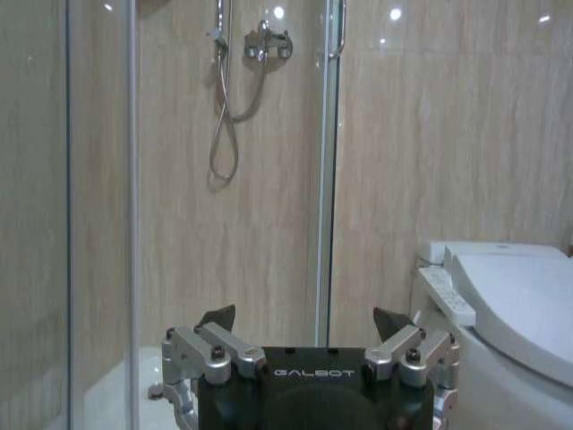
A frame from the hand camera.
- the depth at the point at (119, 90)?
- 54.2 centimetres
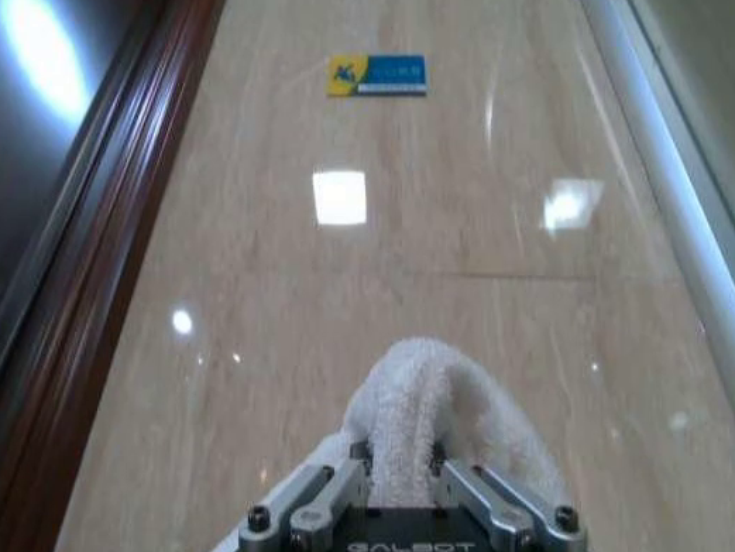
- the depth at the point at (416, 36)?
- 62.4 centimetres
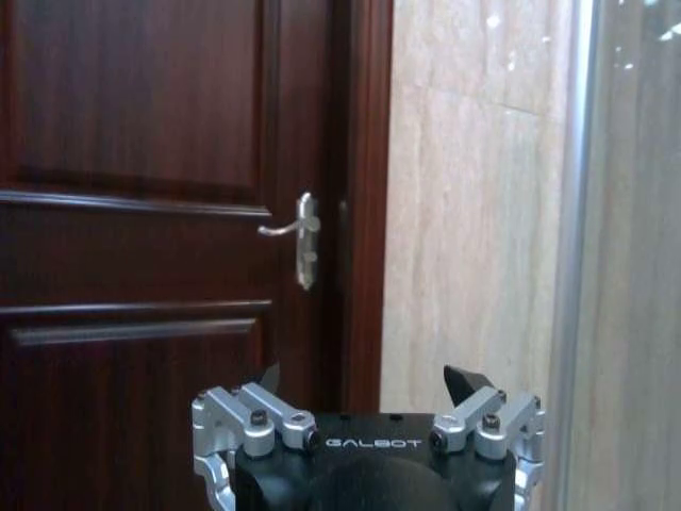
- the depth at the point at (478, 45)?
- 75.5 centimetres
